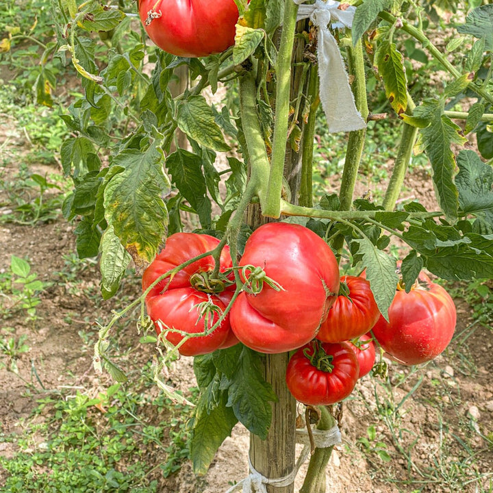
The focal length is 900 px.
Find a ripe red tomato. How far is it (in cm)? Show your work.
Location: (297, 284)
Edges: (267, 351), (304, 226)
Size in pixels = sqrt((304 - 267)^2 + (351 - 226)^2) = 130 px
True size: about 9.7 cm
Distance = focal length * true size / size in pixels = 900 * 9.7 / 130 = 67.2 cm
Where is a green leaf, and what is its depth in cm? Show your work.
Location: (138, 203)
Edges: (135, 149), (140, 263)
Size in pixels = sqrt((140 - 135)^2 + (263 - 149)^2) = 114 px
True size: about 8.8 cm
Distance = focal length * true size / size in pixels = 900 * 8.8 / 114 = 69.5 cm
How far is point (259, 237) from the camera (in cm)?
67.9
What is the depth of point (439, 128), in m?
0.722
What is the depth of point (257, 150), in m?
0.723
